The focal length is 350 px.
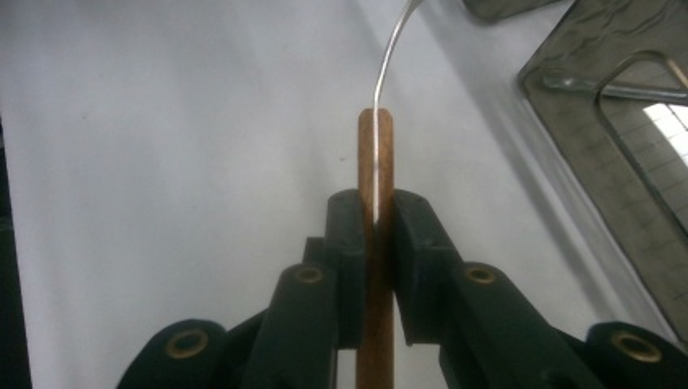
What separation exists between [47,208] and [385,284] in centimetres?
15.4

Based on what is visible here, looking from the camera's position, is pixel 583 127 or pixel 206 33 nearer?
pixel 583 127

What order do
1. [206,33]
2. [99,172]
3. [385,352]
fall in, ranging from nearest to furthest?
[385,352] → [99,172] → [206,33]

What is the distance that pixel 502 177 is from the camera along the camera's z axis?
163 millimetres

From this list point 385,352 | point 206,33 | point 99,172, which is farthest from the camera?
point 206,33

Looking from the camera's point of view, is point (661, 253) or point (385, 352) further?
point (661, 253)

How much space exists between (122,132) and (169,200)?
4.1 cm

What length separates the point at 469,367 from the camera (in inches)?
2.22

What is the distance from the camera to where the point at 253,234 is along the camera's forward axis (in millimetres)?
151

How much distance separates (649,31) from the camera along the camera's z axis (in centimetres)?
11.1

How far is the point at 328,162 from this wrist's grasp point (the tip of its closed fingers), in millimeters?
56

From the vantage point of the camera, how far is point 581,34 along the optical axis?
0.437 feet

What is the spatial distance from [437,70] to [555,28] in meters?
0.053

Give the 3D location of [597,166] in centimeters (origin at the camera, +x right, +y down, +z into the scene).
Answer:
(10.7, -1.2, 14.8)

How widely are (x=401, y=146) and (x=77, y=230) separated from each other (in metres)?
0.146

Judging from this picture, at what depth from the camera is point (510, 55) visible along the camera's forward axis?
182mm

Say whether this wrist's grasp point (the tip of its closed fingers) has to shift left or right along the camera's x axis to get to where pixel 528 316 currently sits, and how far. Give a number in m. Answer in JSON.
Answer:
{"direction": "right", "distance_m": 0.020}

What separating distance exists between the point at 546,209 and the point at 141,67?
20.3cm

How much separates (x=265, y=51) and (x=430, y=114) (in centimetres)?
8.8

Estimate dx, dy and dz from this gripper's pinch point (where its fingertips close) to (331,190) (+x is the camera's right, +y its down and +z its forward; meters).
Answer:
(-0.014, -0.008, 0.045)

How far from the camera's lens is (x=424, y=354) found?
0.456 feet

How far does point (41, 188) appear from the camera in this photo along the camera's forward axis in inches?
5.99

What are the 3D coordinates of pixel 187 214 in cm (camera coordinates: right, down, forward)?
(-6.7, 0.9, 15.2)

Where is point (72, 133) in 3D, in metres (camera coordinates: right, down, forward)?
(-0.124, -0.028, 0.160)

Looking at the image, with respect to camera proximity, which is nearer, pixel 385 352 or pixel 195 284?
pixel 385 352

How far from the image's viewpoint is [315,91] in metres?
0.172

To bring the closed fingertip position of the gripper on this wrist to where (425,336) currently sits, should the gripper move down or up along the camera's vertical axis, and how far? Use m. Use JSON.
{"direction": "down", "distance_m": 0.022}
